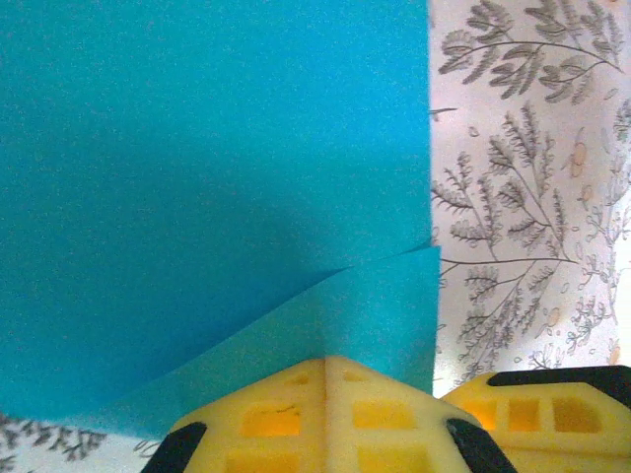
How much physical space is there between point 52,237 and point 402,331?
86 millimetres

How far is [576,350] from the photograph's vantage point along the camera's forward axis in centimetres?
18.9

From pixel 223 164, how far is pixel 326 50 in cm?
3.3

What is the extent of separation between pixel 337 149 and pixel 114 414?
0.070 meters

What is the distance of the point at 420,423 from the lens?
0.063m

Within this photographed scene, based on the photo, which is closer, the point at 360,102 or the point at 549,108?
the point at 360,102

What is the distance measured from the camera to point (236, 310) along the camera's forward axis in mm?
81

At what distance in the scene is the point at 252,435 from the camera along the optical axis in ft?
0.222

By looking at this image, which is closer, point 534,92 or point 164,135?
point 164,135

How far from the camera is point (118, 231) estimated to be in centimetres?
6.6

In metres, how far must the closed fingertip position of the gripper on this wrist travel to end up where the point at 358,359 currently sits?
0.011

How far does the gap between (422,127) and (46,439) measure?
0.104m

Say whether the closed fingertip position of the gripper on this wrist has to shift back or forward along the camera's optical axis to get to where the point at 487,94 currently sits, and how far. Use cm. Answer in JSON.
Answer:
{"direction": "forward", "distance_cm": 1.8}

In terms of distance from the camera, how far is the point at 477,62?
0.352 feet

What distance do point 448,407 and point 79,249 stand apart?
2.69 inches

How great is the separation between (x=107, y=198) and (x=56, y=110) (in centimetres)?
1.5

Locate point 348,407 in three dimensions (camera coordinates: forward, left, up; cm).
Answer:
(6.9, -0.5, -3.1)

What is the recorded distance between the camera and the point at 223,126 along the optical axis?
7.2cm

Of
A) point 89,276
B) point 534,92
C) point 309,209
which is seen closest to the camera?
point 89,276

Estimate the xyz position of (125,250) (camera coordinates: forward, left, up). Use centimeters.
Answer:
(6.7, 3.4, -0.2)

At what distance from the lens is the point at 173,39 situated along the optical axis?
6.4cm

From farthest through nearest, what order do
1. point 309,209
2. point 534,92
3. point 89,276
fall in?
1. point 534,92
2. point 309,209
3. point 89,276

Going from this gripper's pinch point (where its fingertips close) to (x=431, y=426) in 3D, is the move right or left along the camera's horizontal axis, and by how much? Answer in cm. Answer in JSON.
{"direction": "right", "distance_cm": 1.6}

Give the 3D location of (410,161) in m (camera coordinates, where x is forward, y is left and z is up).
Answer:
(0.100, -0.024, 0.020)

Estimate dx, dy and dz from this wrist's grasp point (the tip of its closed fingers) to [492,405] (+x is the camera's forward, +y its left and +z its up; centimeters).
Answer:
(1.5, -4.8, -1.4)

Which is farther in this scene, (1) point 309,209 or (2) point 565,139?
(2) point 565,139

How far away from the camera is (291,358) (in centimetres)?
9.0
